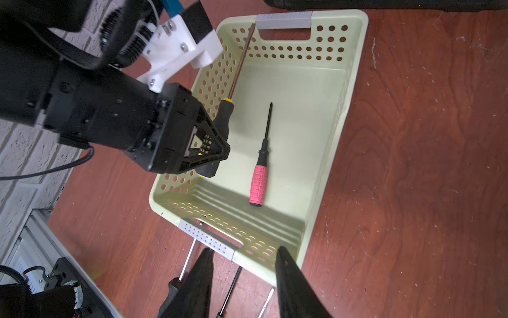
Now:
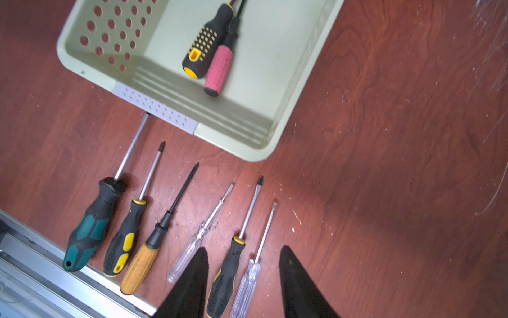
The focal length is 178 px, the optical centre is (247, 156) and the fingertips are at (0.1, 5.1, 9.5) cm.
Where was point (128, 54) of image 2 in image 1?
[189, 180]
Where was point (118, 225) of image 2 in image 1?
out of view
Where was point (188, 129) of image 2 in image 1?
[227, 256]
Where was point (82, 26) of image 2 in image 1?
[162, 179]
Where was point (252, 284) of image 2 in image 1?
out of view
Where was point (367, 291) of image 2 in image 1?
out of view
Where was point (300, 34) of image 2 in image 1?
[319, 141]
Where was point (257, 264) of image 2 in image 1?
out of view
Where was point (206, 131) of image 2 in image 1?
[241, 259]
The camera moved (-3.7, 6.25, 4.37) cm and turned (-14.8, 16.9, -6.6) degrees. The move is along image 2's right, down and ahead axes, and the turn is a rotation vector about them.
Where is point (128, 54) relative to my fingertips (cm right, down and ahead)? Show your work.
Match in image 1: (189, 180)
Lens distortion: small, but non-square pixels can throw off triangulation
Depth by eye ≈ 22.3 cm
Right of the camera ≈ -14.8 cm
Down from the camera ≈ -12.0 cm
From the fingertips = (right, down, depth) - fingertips = (-14.8, -12.0, 22.3) - (0.1, 5.1, 9.5) = (-14.9, -17.1, 12.8) cm
Would the fingertips close on that exact spot? no
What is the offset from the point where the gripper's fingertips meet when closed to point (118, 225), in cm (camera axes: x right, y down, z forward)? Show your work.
Match in image 1: out of view, so can't triangulate
Depth by eye ≈ 23.0 cm
Right of the camera ≈ -16.6 cm
Down from the camera ≈ 8.3 cm
From the fingertips = (right, down, depth) - fingertips = (-16.6, 8.3, 23.0) - (0.1, 5.1, 9.5) = (-16.7, 3.2, 13.5) cm
Would the fingertips close on that exact spot? no
